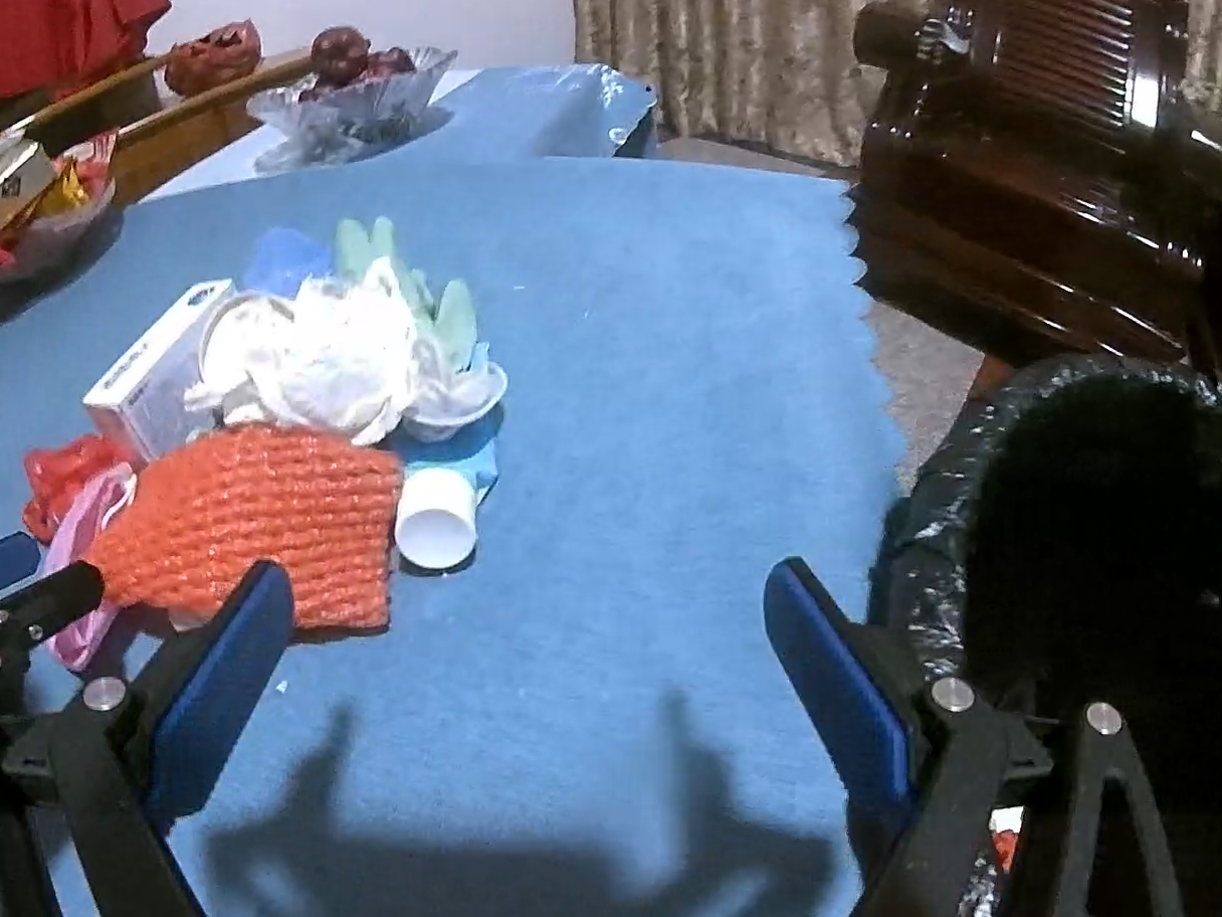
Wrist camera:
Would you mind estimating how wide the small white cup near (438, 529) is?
2.7 cm

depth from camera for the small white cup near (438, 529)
20.4 cm

